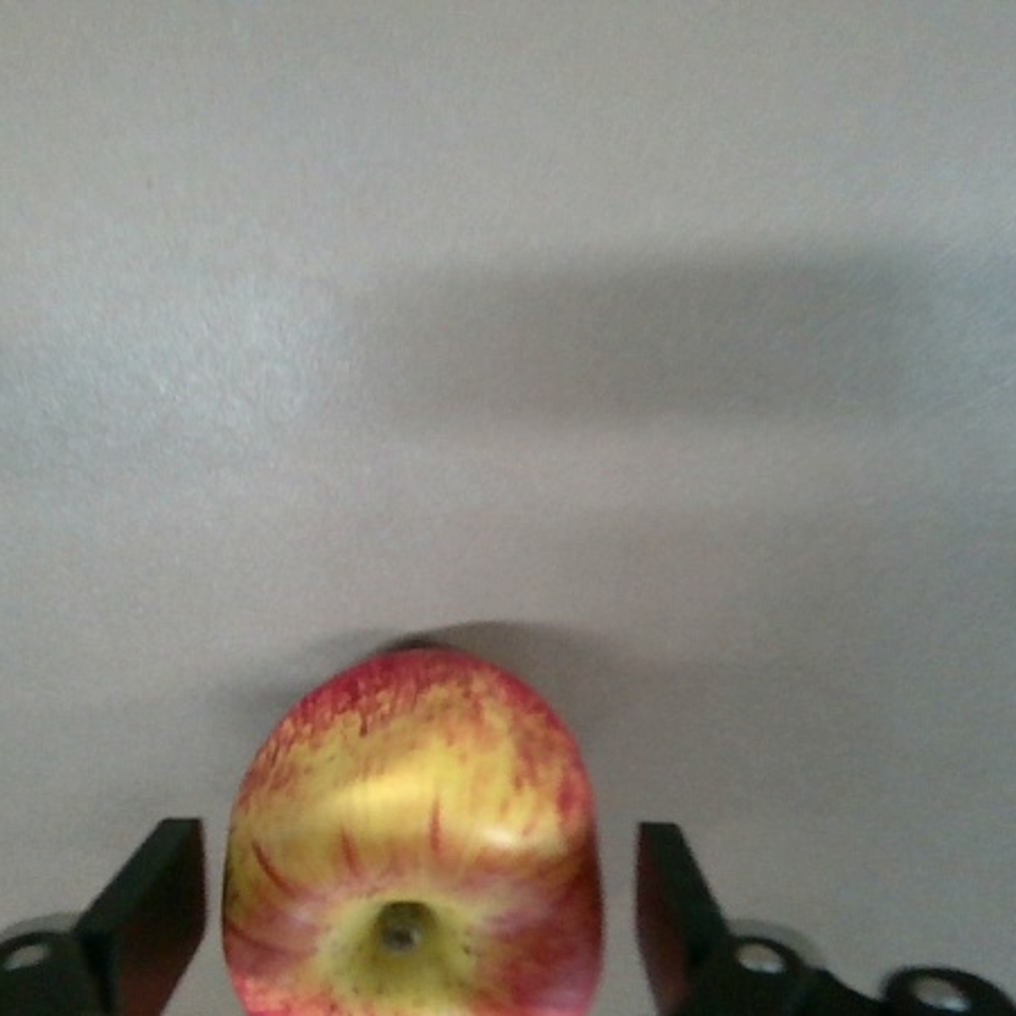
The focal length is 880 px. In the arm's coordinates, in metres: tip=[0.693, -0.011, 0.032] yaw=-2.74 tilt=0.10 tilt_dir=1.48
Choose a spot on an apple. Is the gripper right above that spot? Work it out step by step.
Apple: at (413, 868)
Going straight down, the gripper lands at: (418, 880)
Error right in the picture ≈ 0.003 m
Error up in the picture ≈ 0.019 m
Picture right, in the arm's axes = (cos(yaw), sin(yaw)) = (cos(-2.74), sin(-2.74)) = (-0.920, -0.391)
Picture up, in the arm's axes = (-sin(yaw), cos(yaw)) = (0.391, -0.920)
Move = error right · picture right + error up · picture up = 0.003 · (-0.920, -0.391) + 0.019 · (0.391, -0.920) = (0.005, -0.019) m
New position = tip + move = (0.693, -0.011) + (0.005, -0.019) = (0.698, -0.030) m
Distance to move = √(0.005² + (-0.019)²) = 0.01965 m
Lined up (within 0.02 m)? 0.01965 < 0.02, so yes
